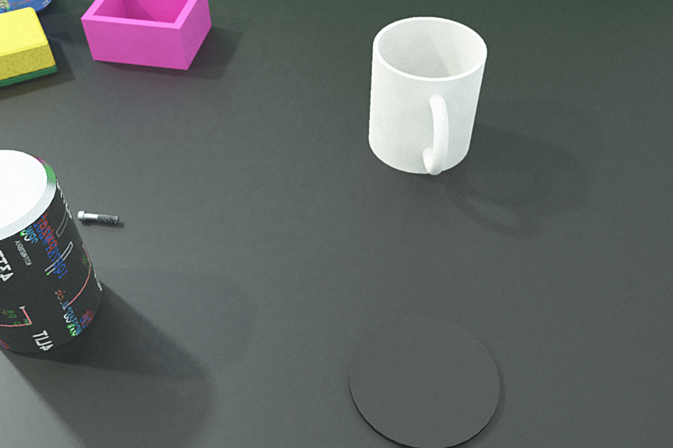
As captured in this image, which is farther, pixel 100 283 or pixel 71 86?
pixel 71 86

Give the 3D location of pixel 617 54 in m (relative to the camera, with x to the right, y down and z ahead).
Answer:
(0.268, -0.162, 0.657)

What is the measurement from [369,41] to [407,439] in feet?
1.346

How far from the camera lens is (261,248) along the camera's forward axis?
0.492m

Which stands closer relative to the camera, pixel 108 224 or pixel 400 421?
pixel 400 421

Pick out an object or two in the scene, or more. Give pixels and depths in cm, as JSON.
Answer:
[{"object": "bolt", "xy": [97, 217], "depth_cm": 50.4}, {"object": "tray", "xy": [147, 35], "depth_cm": 61.8}]

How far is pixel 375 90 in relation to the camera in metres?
0.520

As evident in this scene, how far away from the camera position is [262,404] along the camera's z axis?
41.0 cm

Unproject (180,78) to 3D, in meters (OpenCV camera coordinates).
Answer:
(-0.143, -0.134, 0.630)

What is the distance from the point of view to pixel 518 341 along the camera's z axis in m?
0.440

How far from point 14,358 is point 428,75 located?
0.374m

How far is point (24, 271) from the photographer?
379 millimetres

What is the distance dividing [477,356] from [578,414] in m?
0.066

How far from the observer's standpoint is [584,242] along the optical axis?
49.6cm

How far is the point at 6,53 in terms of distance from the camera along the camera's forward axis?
60.2cm

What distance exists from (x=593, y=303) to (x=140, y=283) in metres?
0.306

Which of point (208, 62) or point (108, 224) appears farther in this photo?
point (208, 62)

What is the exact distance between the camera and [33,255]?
37.6cm
